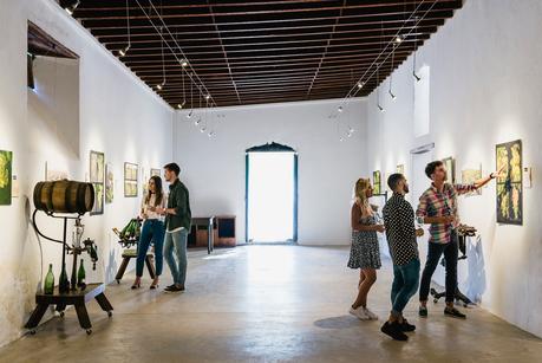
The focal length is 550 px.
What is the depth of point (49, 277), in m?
5.39
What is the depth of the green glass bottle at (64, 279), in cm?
541.8
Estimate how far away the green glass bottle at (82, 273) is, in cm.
569.5
